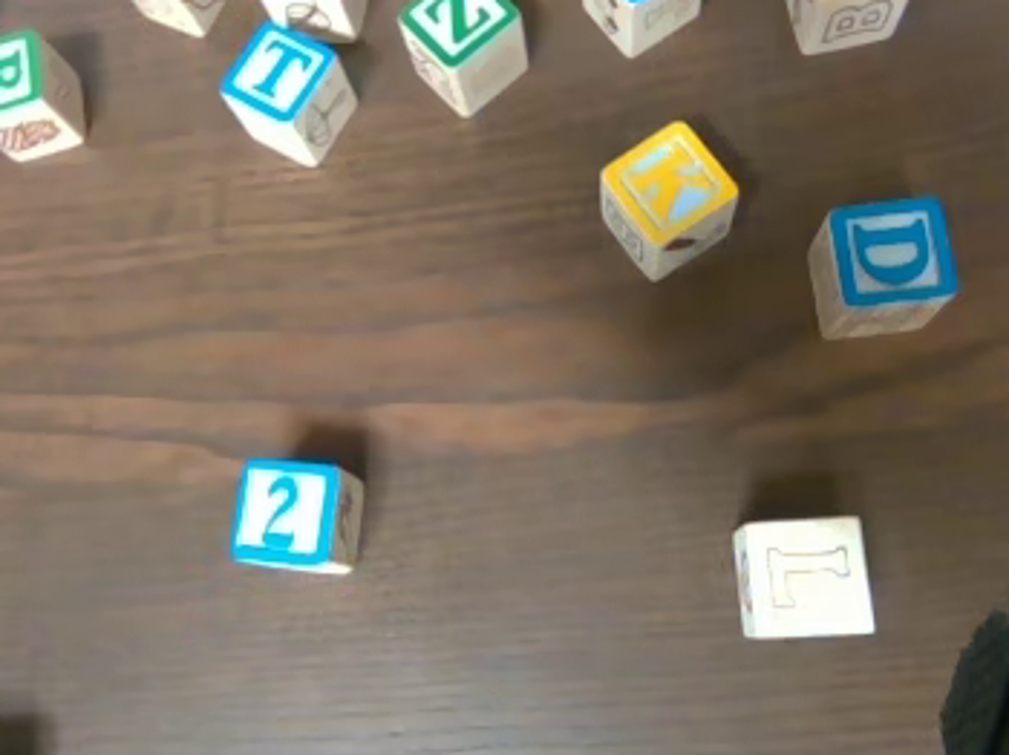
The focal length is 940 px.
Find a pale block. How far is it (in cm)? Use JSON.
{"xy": [802, 574], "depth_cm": 24.4}
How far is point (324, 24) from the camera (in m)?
0.325
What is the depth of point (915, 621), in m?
0.266
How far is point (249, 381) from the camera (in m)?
0.316
